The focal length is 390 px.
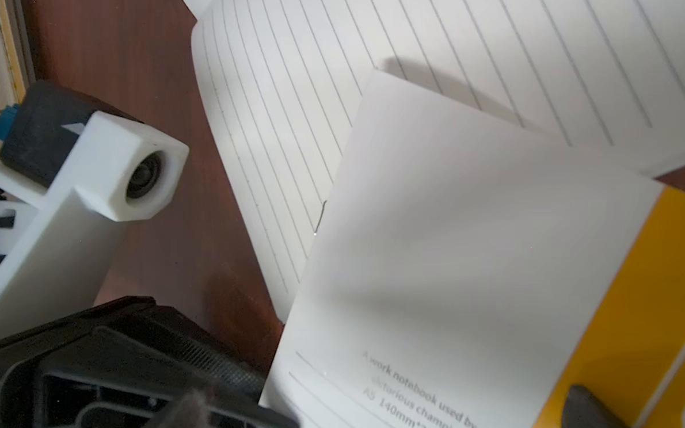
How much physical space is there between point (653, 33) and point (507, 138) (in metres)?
0.037

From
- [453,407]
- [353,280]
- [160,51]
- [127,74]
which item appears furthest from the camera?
[127,74]

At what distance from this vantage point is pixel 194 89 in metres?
0.192

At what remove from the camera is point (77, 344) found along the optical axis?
14.0 cm

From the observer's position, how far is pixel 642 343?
0.264 feet

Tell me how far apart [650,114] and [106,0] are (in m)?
0.293

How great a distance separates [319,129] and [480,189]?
0.062 metres

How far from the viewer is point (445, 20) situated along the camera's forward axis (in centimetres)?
10.2

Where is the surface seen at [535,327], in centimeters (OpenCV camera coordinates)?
(5.0, 2.7, 9.5)

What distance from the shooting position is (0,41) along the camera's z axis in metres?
0.340

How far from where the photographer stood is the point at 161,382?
133 mm

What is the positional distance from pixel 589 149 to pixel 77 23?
1.076 ft

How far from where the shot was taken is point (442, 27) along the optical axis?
103mm

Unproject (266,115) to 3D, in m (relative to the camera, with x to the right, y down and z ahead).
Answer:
(-0.029, -0.036, 0.153)

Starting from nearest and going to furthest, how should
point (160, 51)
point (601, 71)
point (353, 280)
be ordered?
1. point (601, 71)
2. point (353, 280)
3. point (160, 51)

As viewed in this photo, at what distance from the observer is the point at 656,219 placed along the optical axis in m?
0.076

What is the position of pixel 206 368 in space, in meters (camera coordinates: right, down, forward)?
(-0.051, 0.055, 0.159)

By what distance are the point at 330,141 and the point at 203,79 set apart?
8.1 centimetres

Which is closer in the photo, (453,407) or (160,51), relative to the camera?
(453,407)

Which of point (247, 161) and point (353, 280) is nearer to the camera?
point (353, 280)

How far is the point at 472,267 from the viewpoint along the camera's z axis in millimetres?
105

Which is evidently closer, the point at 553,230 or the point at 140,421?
the point at 553,230

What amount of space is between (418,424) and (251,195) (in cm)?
10.1
